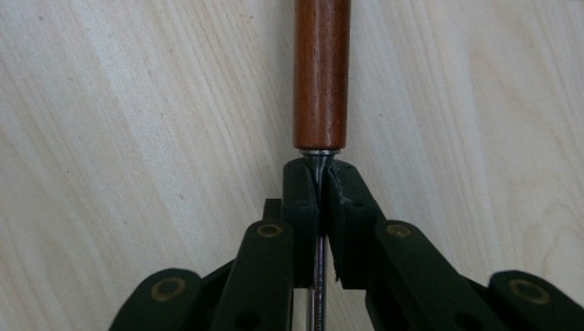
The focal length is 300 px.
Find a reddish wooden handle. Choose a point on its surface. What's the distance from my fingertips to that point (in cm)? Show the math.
Where the fingertips would meet: at (315, 182), depth ≈ 11.2 cm
Reddish wooden handle: at (322, 15), depth ≈ 7.9 cm
Forward = object depth - fingertip depth = 7.9 - 11.2 = -3.3 cm
Right of the fingertips ≈ 0.0 cm
Down from the fingertips ≈ -4.6 cm
Total distance = √(forward² + right² + down²) = √((-3.3)² + 0.0² + (-4.6)²) = 5.7 cm
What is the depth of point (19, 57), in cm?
10.2
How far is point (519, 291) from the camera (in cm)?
5.6
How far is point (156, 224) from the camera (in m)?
0.112
